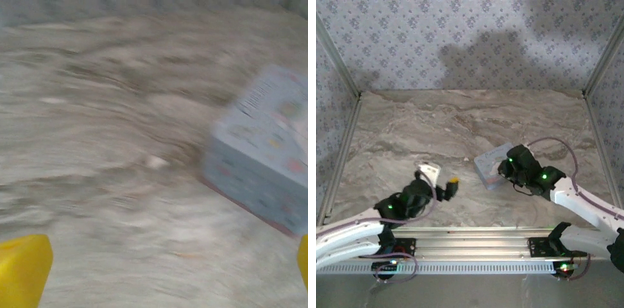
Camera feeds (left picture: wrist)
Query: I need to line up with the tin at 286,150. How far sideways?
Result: right by 10.4 centimetres
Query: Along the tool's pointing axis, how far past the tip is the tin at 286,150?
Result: 13.6 centimetres
